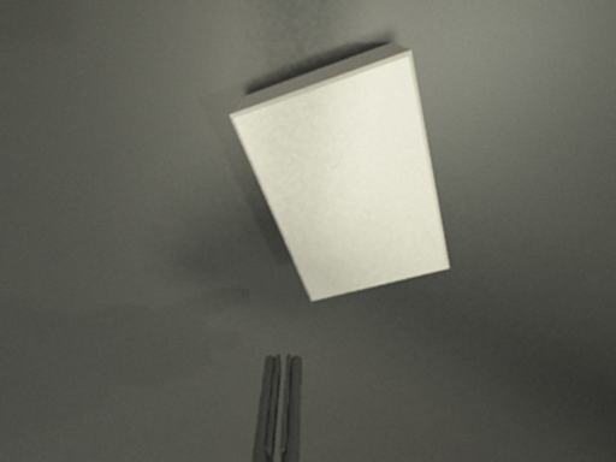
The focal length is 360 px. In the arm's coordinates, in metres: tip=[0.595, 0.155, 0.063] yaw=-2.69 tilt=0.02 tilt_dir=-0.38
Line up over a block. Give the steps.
Block: pixel (348, 171)
Where the gripper would land: (292, 279)
Offset right in the image ≈ 0.021 m
Offset up in the image ≈ 0.071 m
Image right, in the arm's axes = (cos(yaw), sin(yaw)) = (cos(-2.69), sin(-2.69)) = (-0.900, -0.436)
Image up, in the arm's axes = (-sin(yaw), cos(yaw)) = (0.436, -0.900)
Move = offset right × image right + offset up × image up = 0.021 × (-0.900, -0.436) + 0.071 × (0.436, -0.900) = (0.012, -0.073) m
New position = tip + move = (0.595, 0.155) + (0.012, -0.073) = (0.607, 0.082) m
Distance to move = √(0.012² + (-0.073)²) = 0.074 m
Already lined up (within 0.02 m)? 0.074 ≥ 0.02, so no
